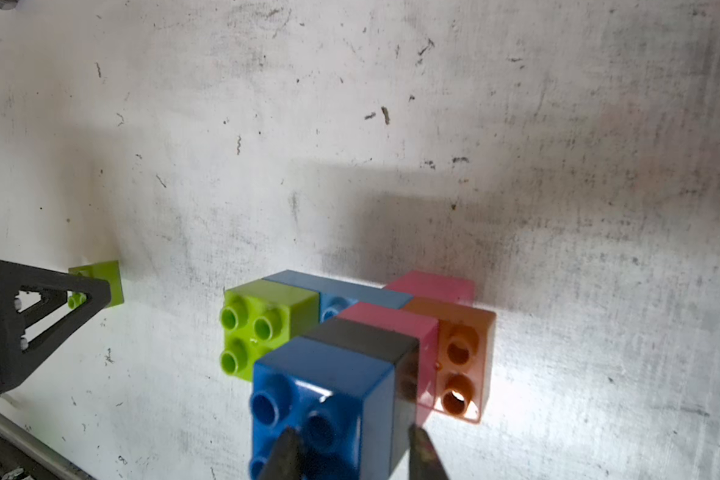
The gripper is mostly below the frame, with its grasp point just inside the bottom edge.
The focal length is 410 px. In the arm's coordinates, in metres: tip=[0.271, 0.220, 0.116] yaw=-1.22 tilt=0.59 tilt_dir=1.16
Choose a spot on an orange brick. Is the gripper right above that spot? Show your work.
Orange brick: pixel (466, 323)
Spot straight below the gripper: (359, 455)
Offset right in the image ≈ 0.011 m
Offset up in the image ≈ 0.013 m
Image right, in the arm's axes = (cos(yaw), sin(yaw)) = (cos(-1.22), sin(-1.22)) = (0.344, -0.939)
Image up, in the arm's axes = (-sin(yaw), cos(yaw)) = (0.939, 0.344)
Move = offset right × image right + offset up × image up = 0.011 × (0.344, -0.939) + 0.013 × (0.939, 0.344) = (0.016, -0.006) m
Goal = tip + move = (0.271, 0.220) + (0.016, -0.006) = (0.287, 0.214) m
Distance to move = √(0.016² + (-0.006)²) = 0.017 m
Lined up (within 0.02 m)? 0.017 < 0.02, so yes
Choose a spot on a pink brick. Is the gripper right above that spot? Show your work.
Pink brick: pixel (446, 285)
Spot straight below the gripper: (359, 455)
Offset right in the image ≈ -0.005 m (as if seen from straight overhead; perspective puts the point's pixel right of the landing spot)
Offset up in the image ≈ 0.019 m
Image right, in the arm's axes = (cos(yaw), sin(yaw)) = (cos(-1.22), sin(-1.22)) = (0.344, -0.939)
Image up, in the arm's axes = (-sin(yaw), cos(yaw)) = (0.939, 0.344)
Move = offset right × image right + offset up × image up = -0.005 × (0.344, -0.939) + 0.019 × (0.939, 0.344) = (0.016, 0.011) m
Goal = tip + move = (0.271, 0.220) + (0.016, 0.011) = (0.287, 0.231) m
Distance to move = √(0.016² + 0.011²) = 0.019 m
Lined up (within 0.02 m)? 0.019 < 0.02, so yes
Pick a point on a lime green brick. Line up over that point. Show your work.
Lime green brick: pixel (267, 313)
Spot straight below the gripper: (359, 455)
Offset right in the image ≈ -0.064 m
Offset up in the image ≈ 0.013 m
Image right, in the arm's axes = (cos(yaw), sin(yaw)) = (cos(-1.22), sin(-1.22)) = (0.344, -0.939)
Image up, in the arm's axes = (-sin(yaw), cos(yaw)) = (0.939, 0.344)
Move = offset right × image right + offset up × image up = -0.064 × (0.344, -0.939) + 0.013 × (0.939, 0.344) = (-0.010, 0.065) m
Goal = tip + move = (0.271, 0.220) + (-0.010, 0.065) = (0.261, 0.285) m
Distance to move = √((-0.010)² + 0.065²) = 0.066 m
Already lined up (within 0.02 m)? 0.066 ≥ 0.02, so no
